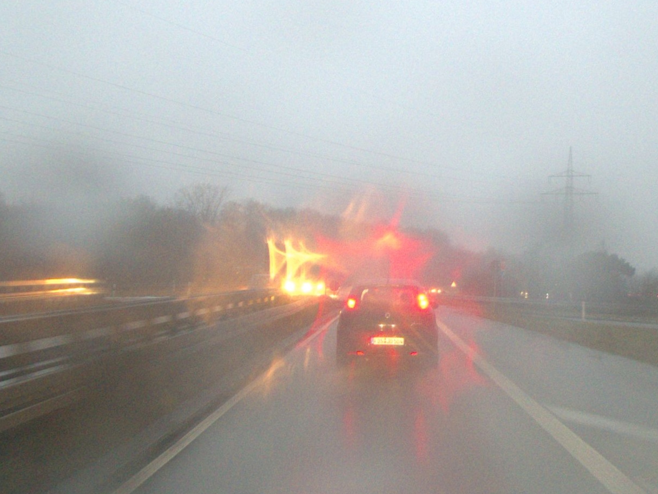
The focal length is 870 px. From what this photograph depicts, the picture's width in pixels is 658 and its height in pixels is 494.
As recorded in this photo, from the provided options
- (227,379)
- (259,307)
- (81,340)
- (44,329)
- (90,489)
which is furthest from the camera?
(259,307)

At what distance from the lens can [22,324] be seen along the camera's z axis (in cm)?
721

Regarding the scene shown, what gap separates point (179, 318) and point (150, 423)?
438 centimetres

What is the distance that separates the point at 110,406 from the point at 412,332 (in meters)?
5.08

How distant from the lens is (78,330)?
8677mm

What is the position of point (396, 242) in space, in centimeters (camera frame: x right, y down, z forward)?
(102, -6, 1303)

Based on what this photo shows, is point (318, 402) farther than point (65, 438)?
Yes

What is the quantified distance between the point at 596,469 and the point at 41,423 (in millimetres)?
4904

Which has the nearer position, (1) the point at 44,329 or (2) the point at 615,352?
(1) the point at 44,329

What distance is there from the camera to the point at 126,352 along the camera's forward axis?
1013 cm

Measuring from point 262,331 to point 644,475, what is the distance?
48.9 ft

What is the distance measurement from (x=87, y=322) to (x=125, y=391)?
1.36 m

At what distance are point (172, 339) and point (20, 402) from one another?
20.3 feet

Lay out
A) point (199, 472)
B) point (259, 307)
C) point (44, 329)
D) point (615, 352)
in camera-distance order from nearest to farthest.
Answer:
point (199, 472) → point (44, 329) → point (615, 352) → point (259, 307)

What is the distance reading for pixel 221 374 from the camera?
1253 cm

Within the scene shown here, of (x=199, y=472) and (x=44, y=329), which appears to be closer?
(x=199, y=472)

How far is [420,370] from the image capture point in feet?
42.0

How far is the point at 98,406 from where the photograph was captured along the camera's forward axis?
9354 millimetres

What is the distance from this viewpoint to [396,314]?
42.2 ft

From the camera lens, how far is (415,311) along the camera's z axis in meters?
12.9

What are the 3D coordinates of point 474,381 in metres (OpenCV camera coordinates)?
(2.14, 1.88, 12.66)

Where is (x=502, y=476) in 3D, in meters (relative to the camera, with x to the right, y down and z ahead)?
(1.36, 1.72, 6.73)

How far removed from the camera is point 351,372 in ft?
42.2
